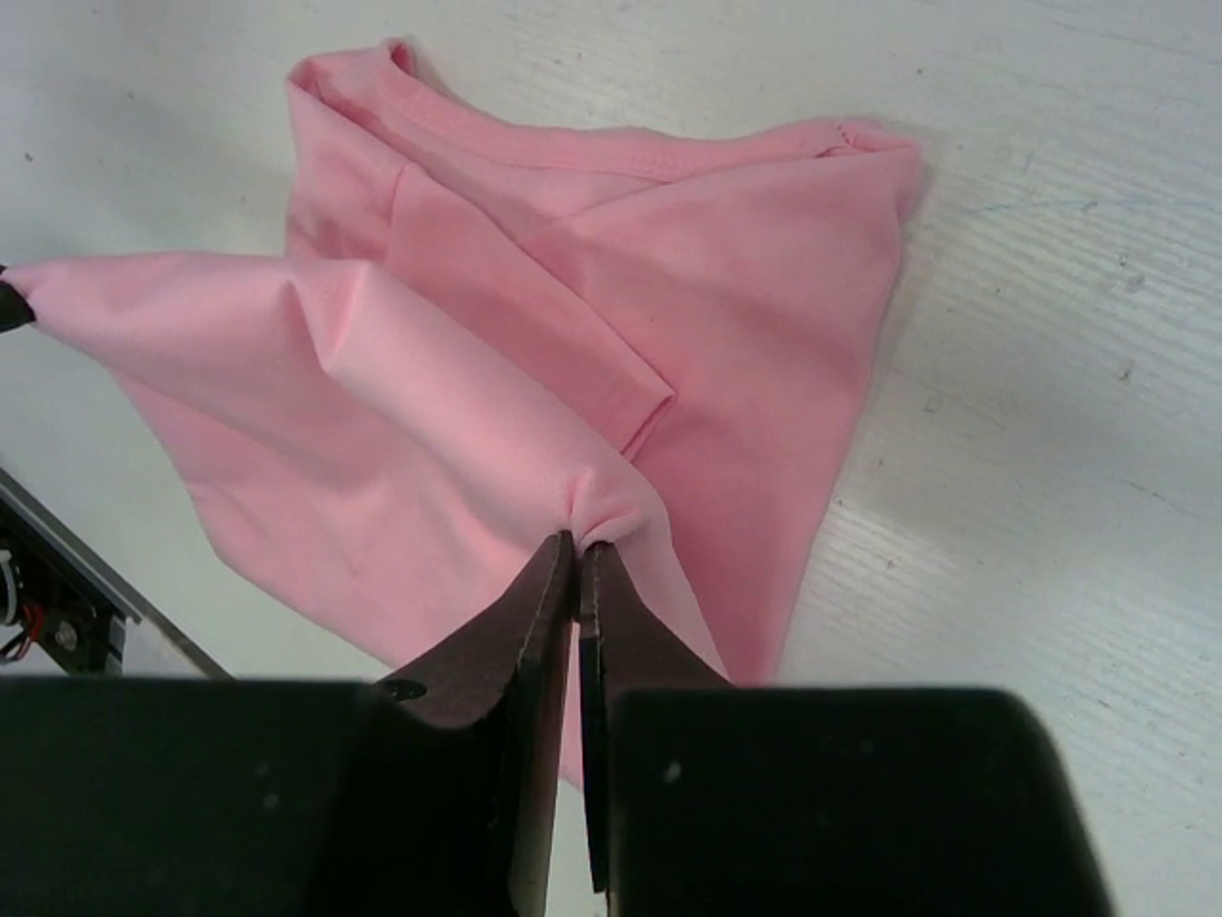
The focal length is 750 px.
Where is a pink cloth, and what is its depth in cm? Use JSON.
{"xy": [503, 310], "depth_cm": 26.5}
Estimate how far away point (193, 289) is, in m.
0.21
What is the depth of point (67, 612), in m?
0.48
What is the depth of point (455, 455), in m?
0.17
